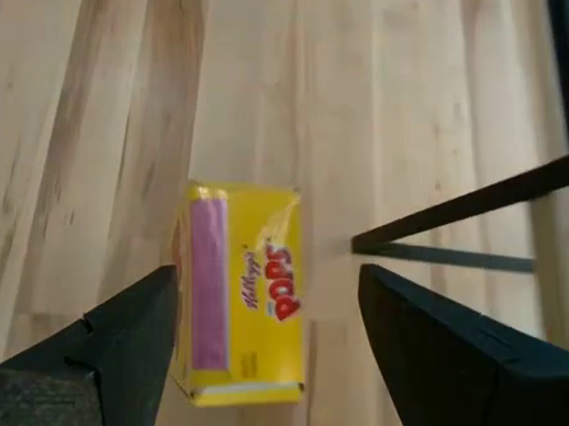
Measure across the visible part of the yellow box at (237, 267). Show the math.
Real size ≈ 7.1 cm
Opposite edges: (237, 185), (237, 403)
Size in pixels = 403 - 185 = 218 px
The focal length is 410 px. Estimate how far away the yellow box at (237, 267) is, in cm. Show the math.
Distance = focal length * real size / size in pixels = 410 * 7.1 / 218 = 13.4 cm
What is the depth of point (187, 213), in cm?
14.3
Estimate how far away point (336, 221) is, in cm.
28.8
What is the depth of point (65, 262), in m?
0.243
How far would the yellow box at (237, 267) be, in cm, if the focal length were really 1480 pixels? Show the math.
Distance = focal length * real size / size in pixels = 1480 * 7.1 / 218 = 48.2 cm
